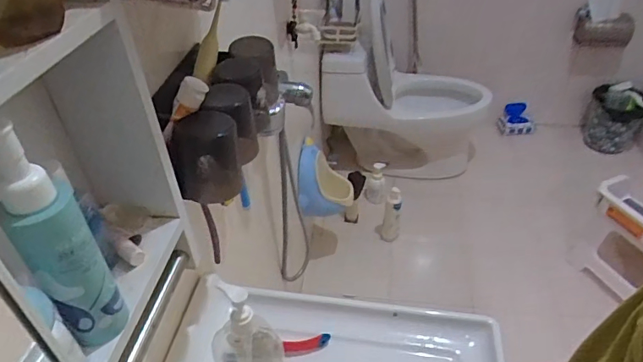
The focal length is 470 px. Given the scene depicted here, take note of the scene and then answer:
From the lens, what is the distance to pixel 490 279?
179.6 cm

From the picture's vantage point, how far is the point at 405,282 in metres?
1.806

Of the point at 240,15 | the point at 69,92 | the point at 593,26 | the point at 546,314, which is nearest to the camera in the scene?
the point at 69,92

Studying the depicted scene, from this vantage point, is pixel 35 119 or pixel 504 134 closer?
pixel 35 119

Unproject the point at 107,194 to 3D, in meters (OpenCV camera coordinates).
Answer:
(-0.204, 0.012, 0.448)

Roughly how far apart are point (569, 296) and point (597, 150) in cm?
85.7

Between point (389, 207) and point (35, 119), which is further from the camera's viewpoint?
point (389, 207)

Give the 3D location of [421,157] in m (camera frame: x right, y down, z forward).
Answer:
(0.448, -0.104, 2.107)

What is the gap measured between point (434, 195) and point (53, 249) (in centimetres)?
189.2

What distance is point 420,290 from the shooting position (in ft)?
5.861

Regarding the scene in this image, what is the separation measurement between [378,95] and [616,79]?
1118 mm

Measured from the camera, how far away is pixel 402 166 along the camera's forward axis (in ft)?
6.927

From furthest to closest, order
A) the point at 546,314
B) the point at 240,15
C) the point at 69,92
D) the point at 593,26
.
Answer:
the point at 593,26 > the point at 546,314 > the point at 240,15 > the point at 69,92

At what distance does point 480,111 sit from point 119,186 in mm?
1813

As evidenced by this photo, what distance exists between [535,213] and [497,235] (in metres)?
0.175

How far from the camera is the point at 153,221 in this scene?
45.8cm

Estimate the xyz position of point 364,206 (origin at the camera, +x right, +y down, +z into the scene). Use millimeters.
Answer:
(188, 113, 2072)

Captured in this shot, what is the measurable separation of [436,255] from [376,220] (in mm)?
328

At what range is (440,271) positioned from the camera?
5.997 ft

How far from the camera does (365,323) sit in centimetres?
72.1

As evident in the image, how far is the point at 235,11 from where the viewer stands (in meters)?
1.177

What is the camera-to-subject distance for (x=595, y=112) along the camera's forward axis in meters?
2.159

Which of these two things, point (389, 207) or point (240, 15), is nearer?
point (240, 15)
